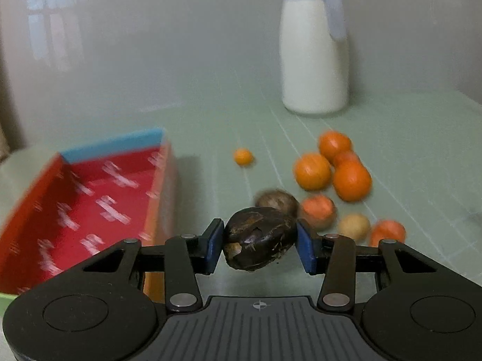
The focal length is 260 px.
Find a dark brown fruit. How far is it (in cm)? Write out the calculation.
Location: (258, 237)
Endpoints: (224, 239), (295, 239)
Span in the image = 295 - 224 = 71 px
Physical span ~ 3.6 cm
Depth = focal length * physical span / span in the image = 260 * 3.6 / 71 = 13.2 cm
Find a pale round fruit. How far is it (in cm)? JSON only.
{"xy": [353, 226], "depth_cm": 19.6}
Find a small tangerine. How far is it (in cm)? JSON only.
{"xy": [243, 157], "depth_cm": 32.5}
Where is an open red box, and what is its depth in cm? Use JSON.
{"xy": [86, 200], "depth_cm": 27.7}
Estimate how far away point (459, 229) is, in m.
0.195
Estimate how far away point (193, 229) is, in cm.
23.8
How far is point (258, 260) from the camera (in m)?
0.120
